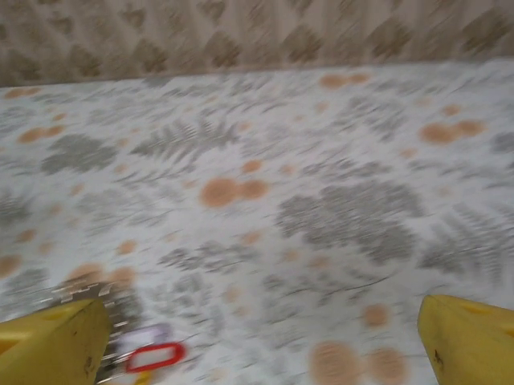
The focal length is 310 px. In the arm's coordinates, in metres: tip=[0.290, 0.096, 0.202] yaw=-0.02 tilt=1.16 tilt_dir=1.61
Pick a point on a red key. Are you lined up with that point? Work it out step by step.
Red key: pixel (152, 357)
Going straight down, the gripper lands: below the picture
Error right in the picture ≈ -0.121 m
Error up in the picture ≈ 0.036 m
Picture right, in the arm's axes = (cos(yaw), sin(yaw)) = (cos(-0.02), sin(-0.02)) = (1.000, -0.020)
Picture up, in the arm's axes = (-sin(yaw), cos(yaw)) = (0.020, 1.000)
Move = error right * picture right + error up * picture up = -0.121 * (1.000, -0.020) + 0.036 * (0.020, 1.000) = (-0.120, 0.038) m
New position = tip + move = (0.290, 0.096) + (-0.120, 0.038) = (0.170, 0.134) m
Length of the move = sqrt((-0.120)^2 + 0.038^2) = 0.126 m
Lined up (within 0.02 m)? 0.126 >= 0.02, so no
